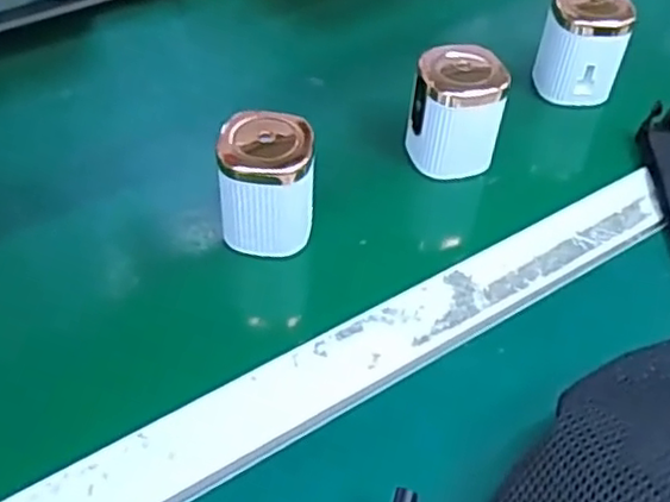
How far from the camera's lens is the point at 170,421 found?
393mm

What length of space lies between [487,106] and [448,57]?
0.040m

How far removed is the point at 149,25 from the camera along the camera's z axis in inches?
26.50

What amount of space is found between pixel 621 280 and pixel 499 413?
12.8cm

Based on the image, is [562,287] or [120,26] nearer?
[562,287]

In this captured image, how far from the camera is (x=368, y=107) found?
1.971 feet

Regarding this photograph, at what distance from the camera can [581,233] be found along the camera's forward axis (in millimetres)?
494

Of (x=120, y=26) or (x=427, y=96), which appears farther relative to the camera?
(x=120, y=26)

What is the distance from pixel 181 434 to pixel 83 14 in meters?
0.428

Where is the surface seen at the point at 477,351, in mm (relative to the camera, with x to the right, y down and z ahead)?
(78, 55, 434)

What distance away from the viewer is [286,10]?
26.83 inches

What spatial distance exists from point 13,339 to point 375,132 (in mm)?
504

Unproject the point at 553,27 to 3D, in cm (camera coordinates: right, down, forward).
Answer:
(16.1, -16.5, 56.8)

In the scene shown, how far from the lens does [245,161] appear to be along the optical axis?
0.437m

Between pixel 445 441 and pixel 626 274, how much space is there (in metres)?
0.170

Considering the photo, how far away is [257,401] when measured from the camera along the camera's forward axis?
0.407 m

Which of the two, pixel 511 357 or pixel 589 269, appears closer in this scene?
pixel 511 357

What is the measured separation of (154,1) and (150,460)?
1.525ft

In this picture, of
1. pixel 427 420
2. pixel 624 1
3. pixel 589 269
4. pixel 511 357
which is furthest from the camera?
pixel 624 1

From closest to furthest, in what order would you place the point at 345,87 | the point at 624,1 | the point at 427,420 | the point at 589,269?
the point at 427,420, the point at 589,269, the point at 624,1, the point at 345,87

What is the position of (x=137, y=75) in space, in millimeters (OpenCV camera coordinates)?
(-166, -147, 632)

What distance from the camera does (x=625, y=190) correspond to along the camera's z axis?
523mm

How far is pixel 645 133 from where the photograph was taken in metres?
0.545
